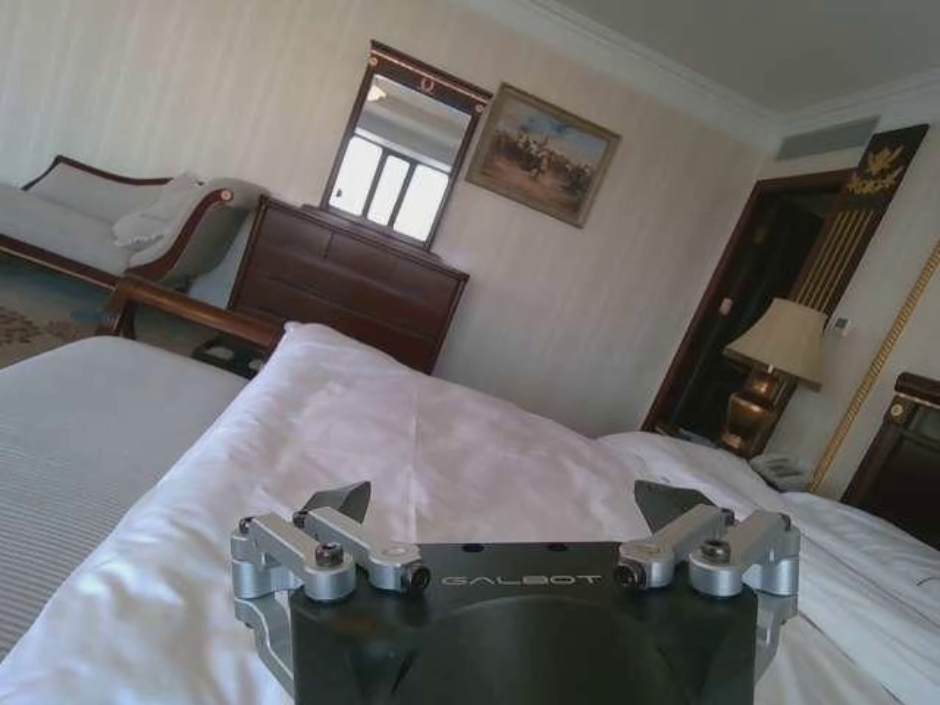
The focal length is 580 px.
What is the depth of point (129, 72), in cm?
312.0
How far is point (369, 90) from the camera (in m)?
3.239
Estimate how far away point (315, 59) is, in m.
3.210
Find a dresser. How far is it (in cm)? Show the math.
Pixel: (315, 268)
Edge pixels: (246, 250), (451, 317)
Apparent size = sqrt((451 - 246)**2 + (317 - 250)**2) = 216 px
Real size ~ 111.0 cm
Distance = focal length * real size / apparent size = 580 * 111.0 / 216 = 298.1 cm
